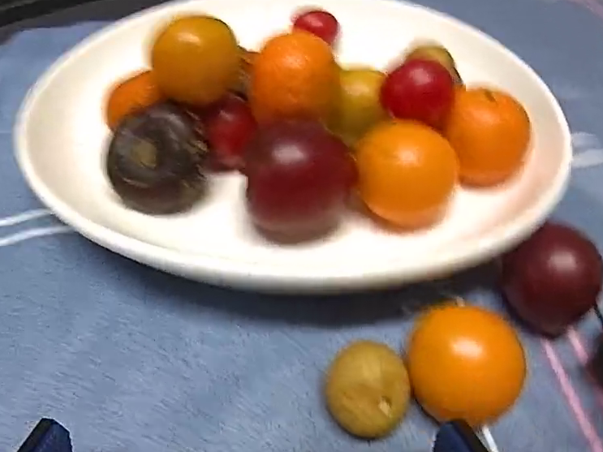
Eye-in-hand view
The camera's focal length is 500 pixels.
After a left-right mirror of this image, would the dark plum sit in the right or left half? Left.
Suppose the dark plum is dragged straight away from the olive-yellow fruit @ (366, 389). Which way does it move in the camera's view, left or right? Right.
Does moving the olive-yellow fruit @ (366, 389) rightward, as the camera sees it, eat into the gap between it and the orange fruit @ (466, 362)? Yes.
